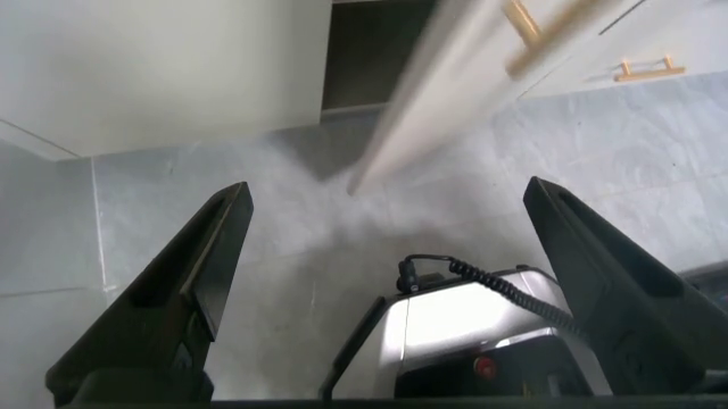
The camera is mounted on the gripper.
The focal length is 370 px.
Pixel column 348, row 166 and pixel column 465, row 318: which is further from the camera? Pixel column 348, row 166.
I'm wondering how far pixel column 609, row 294 is from pixel column 578, row 81. ~663 mm.
Where along the depth axis is pixel column 609, row 294, counting from the camera? ~94 mm.
I'd like to know how much farther pixel column 257, row 264 is than pixel column 209, row 240 from where the camera is. ~547 mm.
